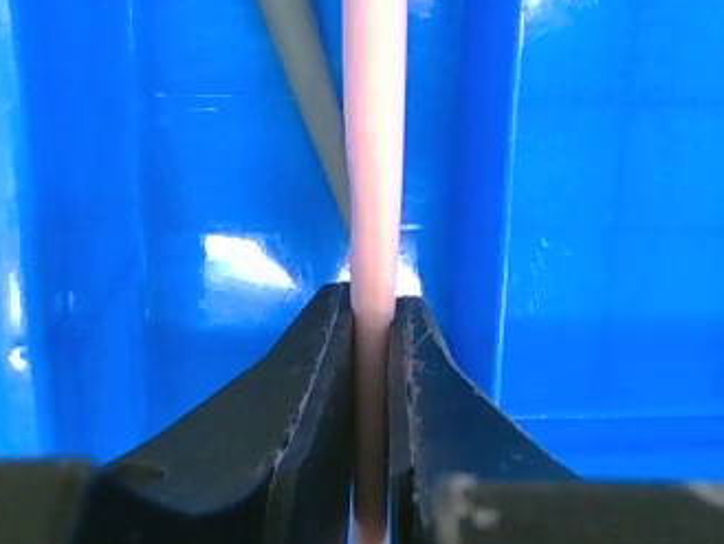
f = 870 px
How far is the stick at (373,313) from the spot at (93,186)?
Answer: About 8.0 cm
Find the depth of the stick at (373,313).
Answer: About 12.5 cm
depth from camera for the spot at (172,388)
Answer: About 23.3 cm
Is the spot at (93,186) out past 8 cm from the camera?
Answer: Yes
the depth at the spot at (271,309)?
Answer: About 22.7 cm
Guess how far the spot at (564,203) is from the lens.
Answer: About 22.2 cm
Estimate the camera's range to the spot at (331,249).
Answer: About 22.2 cm
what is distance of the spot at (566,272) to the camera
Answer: About 22.9 cm
